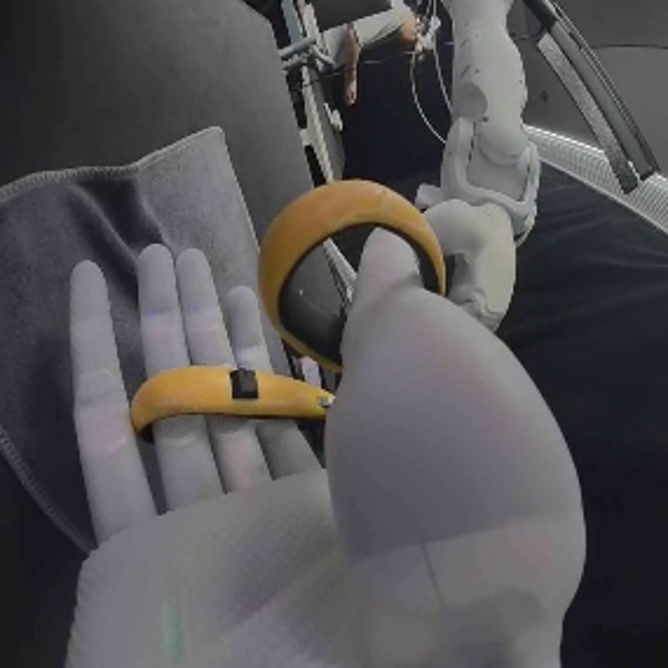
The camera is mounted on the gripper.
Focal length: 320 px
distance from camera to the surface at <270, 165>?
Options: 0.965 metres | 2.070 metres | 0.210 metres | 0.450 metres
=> 0.450 metres
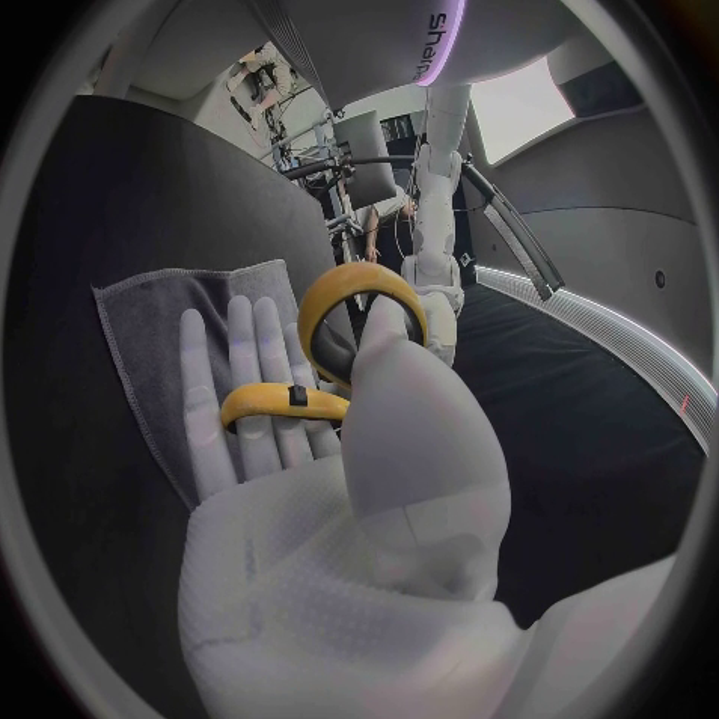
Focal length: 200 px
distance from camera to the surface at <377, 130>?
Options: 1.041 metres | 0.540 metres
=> 1.041 metres
